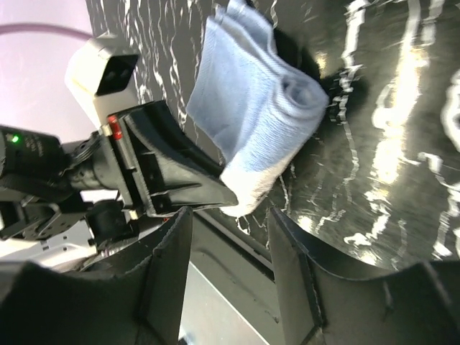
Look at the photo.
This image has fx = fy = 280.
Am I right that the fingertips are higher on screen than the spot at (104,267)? Yes.
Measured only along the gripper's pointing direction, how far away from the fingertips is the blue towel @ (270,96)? Around 8.8 cm.
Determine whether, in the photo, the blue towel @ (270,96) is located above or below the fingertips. Above.
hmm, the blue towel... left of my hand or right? Right.
